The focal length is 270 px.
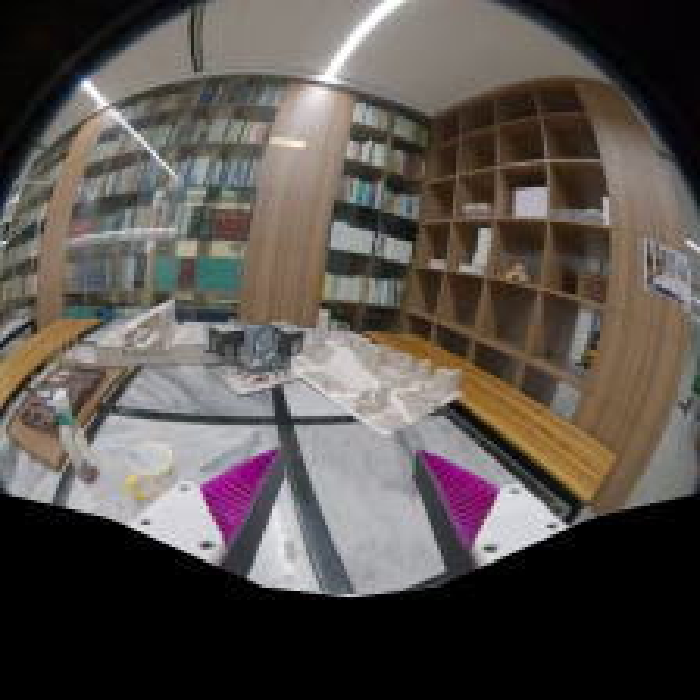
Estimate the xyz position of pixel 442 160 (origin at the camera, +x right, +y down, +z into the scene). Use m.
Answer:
(1.026, -2.107, 2.390)

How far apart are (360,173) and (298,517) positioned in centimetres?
304.3

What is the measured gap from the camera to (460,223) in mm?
2128

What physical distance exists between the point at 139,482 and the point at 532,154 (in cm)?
321.6

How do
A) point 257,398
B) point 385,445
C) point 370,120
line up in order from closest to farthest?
1. point 385,445
2. point 257,398
3. point 370,120

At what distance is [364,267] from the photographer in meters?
2.839

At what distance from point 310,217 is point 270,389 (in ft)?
6.310

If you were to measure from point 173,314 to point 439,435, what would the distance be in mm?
1147

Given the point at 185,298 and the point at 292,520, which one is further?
the point at 185,298

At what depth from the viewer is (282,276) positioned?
2.396 meters

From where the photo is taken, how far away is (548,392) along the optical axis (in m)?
2.017

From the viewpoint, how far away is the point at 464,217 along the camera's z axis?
2.038 m

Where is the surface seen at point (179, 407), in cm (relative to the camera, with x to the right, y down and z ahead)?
(-51.5, 17.7, 69.3)

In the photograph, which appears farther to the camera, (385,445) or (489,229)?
(489,229)

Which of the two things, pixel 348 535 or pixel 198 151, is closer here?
pixel 348 535

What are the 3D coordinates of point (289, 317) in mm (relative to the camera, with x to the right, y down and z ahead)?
(-581, -301, 2531)

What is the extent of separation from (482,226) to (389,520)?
2.343 metres

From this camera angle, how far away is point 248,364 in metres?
0.927

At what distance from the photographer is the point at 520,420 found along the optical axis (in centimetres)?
112.9

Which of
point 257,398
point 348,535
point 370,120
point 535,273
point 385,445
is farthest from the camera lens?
point 370,120

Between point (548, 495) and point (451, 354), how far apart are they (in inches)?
65.54

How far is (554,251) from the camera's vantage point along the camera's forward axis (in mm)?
1364

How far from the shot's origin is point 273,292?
2410 millimetres
